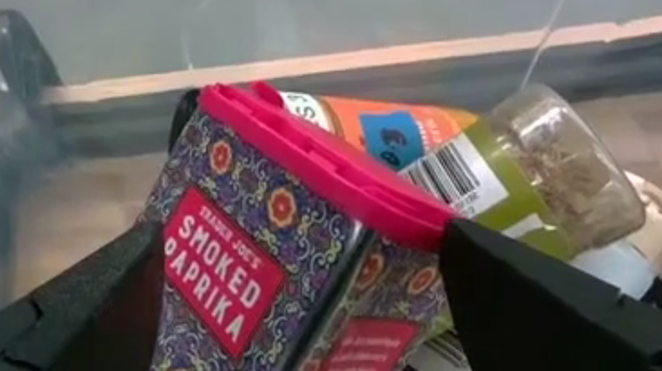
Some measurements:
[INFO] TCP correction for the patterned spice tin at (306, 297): Right by 0.1 cm, down by 1.2 cm.
